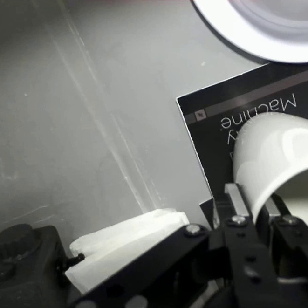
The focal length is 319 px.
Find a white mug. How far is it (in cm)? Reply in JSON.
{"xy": [285, 144], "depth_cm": 16.5}
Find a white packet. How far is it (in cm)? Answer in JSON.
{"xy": [131, 244], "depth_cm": 23.6}
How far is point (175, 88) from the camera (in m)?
0.222
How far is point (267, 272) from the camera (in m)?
0.089
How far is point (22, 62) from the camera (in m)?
0.212
